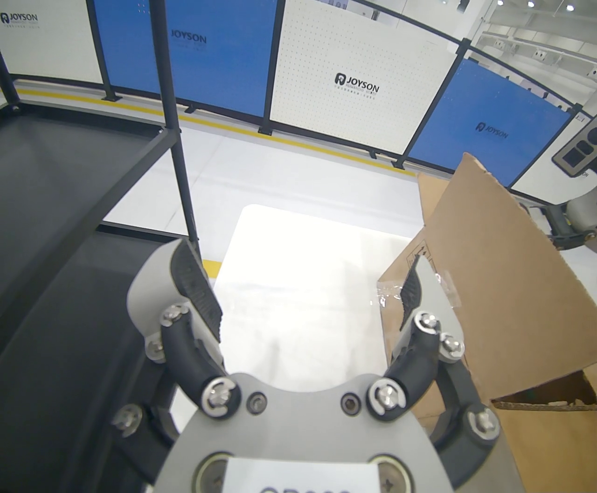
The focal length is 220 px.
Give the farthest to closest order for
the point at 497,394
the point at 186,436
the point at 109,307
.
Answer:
the point at 109,307 → the point at 497,394 → the point at 186,436

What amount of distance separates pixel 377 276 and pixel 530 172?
340.9 cm

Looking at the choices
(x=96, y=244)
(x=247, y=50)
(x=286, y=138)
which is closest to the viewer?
(x=96, y=244)

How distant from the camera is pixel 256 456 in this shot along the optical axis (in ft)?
0.153

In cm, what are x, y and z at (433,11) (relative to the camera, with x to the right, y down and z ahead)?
(148.2, -270.9, 228.6)

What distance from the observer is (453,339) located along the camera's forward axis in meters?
0.084

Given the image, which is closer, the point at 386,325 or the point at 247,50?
the point at 386,325

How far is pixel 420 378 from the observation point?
0.212ft

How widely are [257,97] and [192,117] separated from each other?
65.6 centimetres

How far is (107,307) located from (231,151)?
1.661m

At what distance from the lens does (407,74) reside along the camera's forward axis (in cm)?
184.1

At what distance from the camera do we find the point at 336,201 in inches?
69.35

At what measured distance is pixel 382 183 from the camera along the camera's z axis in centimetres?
214.6

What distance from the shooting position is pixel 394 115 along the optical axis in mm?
2104

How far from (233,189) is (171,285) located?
1598 millimetres

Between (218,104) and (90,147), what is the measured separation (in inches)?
82.90

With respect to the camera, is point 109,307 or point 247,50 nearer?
point 109,307

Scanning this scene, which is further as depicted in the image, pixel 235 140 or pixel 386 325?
pixel 235 140

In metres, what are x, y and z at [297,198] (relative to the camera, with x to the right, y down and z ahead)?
(-0.049, -0.359, 1.665)

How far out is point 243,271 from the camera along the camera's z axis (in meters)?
0.393

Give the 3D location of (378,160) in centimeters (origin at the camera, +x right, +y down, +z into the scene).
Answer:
(82.7, -95.7, 245.3)

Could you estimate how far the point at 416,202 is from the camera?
2.061 metres

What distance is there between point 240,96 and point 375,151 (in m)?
1.458
